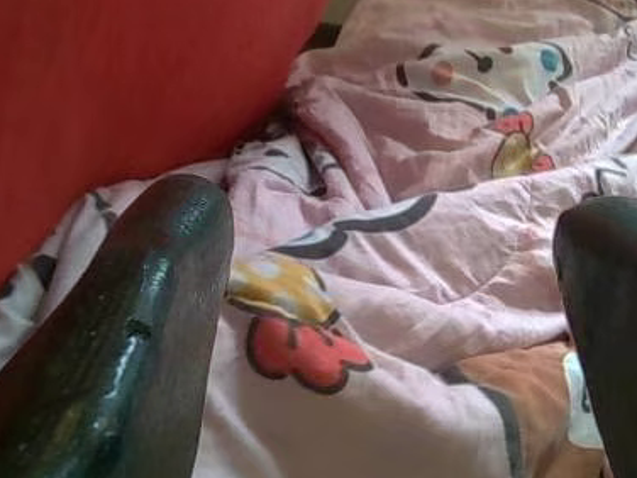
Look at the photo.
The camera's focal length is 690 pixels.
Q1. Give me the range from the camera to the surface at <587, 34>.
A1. ~34.4 inches

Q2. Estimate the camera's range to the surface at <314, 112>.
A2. ~26.8 inches

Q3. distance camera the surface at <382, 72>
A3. ~30.4 inches

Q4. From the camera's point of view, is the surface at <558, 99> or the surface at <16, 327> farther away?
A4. The surface at <558, 99>

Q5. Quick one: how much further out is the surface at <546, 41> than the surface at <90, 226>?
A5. ~16.6 inches

